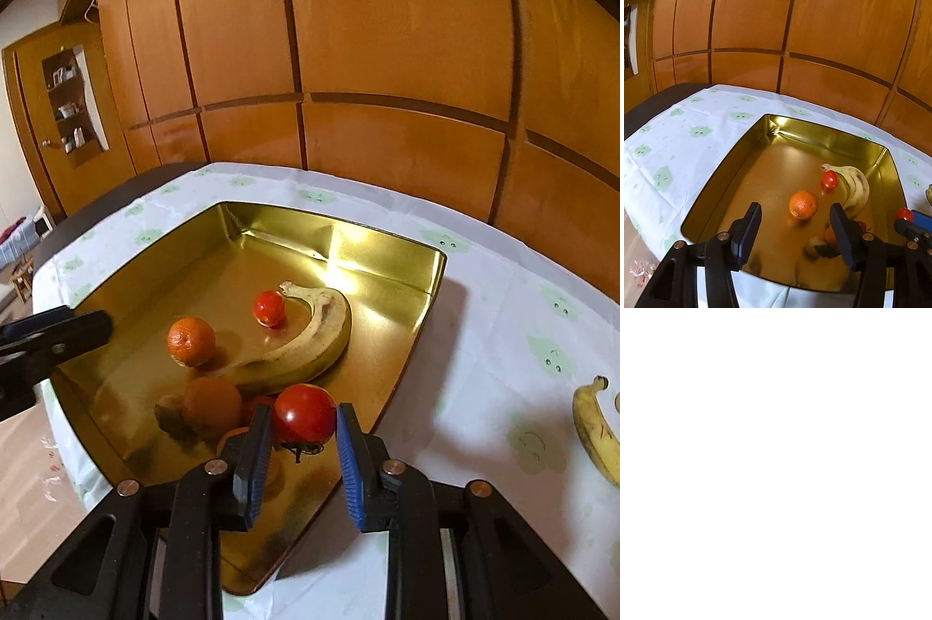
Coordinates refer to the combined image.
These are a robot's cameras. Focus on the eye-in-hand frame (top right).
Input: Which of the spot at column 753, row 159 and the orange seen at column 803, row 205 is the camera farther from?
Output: The spot at column 753, row 159
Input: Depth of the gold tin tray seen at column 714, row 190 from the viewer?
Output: Approximately 199 millimetres
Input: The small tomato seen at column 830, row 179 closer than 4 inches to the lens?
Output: No
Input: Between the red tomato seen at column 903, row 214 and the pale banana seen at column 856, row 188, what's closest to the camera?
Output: The red tomato
